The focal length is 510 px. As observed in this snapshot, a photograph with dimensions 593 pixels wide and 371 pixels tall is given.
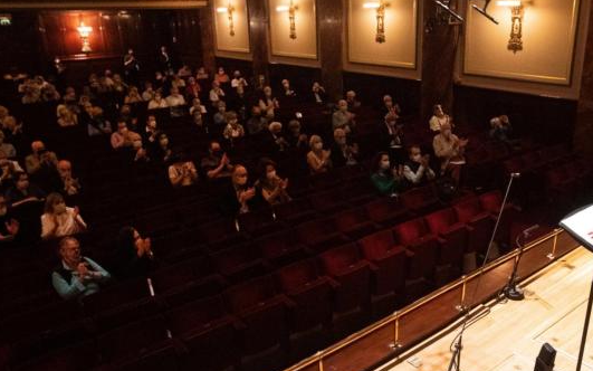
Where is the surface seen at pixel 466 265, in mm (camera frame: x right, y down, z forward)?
(1982, 929, 5744)

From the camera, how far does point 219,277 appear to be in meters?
4.55

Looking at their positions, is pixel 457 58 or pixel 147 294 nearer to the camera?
pixel 147 294

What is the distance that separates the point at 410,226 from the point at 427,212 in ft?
2.50

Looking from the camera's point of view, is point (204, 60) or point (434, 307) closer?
point (434, 307)

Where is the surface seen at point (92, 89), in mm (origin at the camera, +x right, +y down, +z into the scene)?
(-5394, -2542, 14527)

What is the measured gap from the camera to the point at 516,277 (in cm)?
434

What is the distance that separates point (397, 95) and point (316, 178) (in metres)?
6.00

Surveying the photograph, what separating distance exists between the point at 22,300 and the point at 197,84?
10.3m

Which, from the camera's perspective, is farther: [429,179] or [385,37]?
[385,37]

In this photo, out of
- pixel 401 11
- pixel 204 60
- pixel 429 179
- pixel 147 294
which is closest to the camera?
pixel 147 294

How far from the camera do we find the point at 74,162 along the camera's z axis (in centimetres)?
823

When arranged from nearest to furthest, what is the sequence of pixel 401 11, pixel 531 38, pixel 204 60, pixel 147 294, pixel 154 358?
pixel 154 358 < pixel 147 294 < pixel 531 38 < pixel 401 11 < pixel 204 60

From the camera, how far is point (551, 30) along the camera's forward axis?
9.09m

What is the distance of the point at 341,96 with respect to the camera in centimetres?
1405

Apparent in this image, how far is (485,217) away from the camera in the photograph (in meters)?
5.56

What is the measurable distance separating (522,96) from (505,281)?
6.51 metres

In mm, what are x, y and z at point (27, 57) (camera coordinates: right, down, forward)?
(-8798, -4211, 18220)

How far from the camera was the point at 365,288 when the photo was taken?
4646mm

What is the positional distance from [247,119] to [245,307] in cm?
715

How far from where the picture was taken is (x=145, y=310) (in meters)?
4.21

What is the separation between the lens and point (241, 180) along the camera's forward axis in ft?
20.5

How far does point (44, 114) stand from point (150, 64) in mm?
9432
